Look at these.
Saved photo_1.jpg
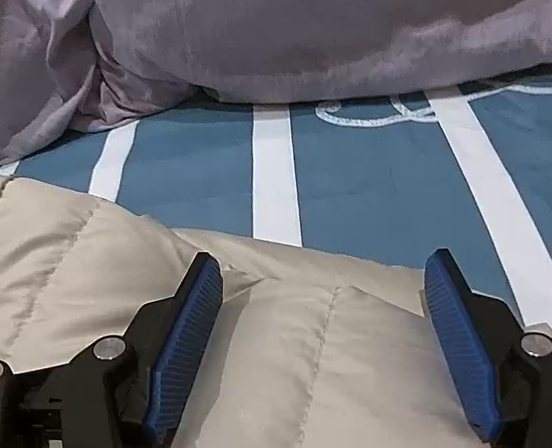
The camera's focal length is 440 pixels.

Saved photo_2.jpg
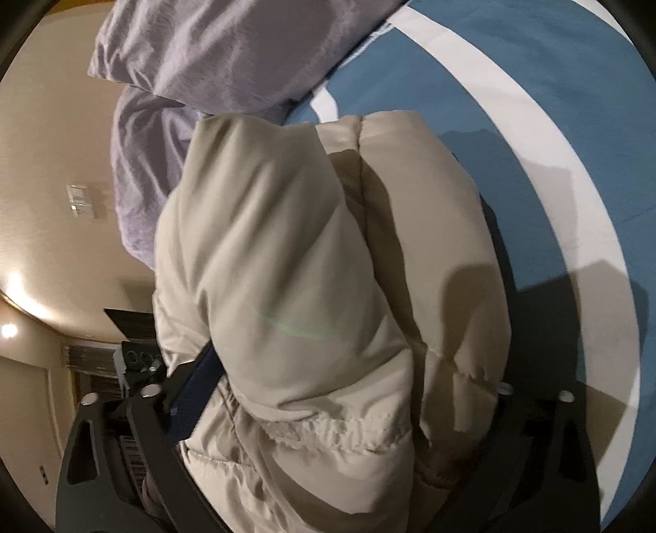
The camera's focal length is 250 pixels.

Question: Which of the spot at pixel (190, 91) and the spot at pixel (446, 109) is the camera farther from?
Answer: The spot at pixel (190, 91).

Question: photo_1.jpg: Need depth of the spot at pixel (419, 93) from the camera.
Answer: 30.0 cm.

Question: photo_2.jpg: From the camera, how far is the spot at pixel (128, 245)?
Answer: 55.7 cm.

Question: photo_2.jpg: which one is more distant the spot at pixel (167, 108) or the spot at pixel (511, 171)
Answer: The spot at pixel (167, 108).

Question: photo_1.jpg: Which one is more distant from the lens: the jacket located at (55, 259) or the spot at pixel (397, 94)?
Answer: The spot at pixel (397, 94).

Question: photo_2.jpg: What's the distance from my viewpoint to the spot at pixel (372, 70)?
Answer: 17.1 cm.

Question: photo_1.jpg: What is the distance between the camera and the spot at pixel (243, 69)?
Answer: 29.1 cm.

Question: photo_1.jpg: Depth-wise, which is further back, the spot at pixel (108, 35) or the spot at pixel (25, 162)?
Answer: The spot at pixel (25, 162).

